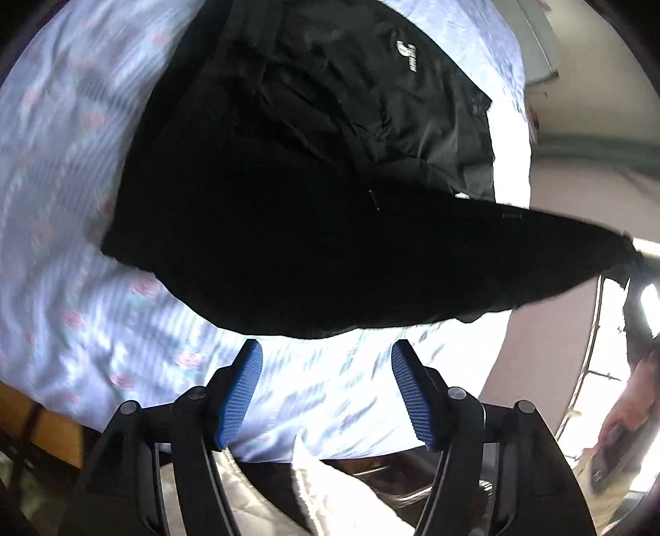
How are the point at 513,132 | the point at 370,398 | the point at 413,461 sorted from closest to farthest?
the point at 370,398, the point at 513,132, the point at 413,461

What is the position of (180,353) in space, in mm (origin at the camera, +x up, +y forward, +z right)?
(-55, 163, -110)

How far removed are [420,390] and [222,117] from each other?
183 millimetres

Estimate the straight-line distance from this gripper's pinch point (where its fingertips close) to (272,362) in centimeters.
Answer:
9.9

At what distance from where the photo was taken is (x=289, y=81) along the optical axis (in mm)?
139

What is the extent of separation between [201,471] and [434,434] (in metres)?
0.065

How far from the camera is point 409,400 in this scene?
0.087 metres

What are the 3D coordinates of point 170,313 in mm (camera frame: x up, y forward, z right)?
(-24, 154, -110)

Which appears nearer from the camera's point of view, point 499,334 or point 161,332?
point 161,332

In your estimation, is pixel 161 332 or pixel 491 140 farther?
pixel 491 140

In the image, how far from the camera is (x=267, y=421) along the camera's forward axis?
8.85 inches

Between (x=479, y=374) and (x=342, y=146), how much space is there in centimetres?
64.5

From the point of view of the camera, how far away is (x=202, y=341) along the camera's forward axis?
0.172m

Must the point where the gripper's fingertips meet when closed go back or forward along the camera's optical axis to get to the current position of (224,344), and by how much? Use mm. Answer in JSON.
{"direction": "forward", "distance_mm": 52}

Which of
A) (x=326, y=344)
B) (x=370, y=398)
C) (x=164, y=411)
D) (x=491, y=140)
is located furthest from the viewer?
(x=491, y=140)

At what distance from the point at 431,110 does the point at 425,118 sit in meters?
0.026

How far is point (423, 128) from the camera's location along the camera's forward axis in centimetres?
23.4

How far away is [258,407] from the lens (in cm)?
21.5

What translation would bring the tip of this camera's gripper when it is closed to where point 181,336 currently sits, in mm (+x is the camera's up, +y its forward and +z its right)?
(-7, 31, -106)

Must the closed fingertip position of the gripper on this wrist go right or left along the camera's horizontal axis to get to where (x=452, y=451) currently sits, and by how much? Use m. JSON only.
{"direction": "right", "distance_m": 0.033}

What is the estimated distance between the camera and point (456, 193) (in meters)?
0.303

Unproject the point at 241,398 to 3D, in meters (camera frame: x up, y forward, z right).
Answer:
(-0.044, 0.083, -0.032)

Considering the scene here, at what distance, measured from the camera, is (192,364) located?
0.557 ft

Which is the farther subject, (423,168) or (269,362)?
(423,168)

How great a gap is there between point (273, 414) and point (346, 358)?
9.6cm

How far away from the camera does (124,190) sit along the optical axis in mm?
115

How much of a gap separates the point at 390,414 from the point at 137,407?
1.140 ft
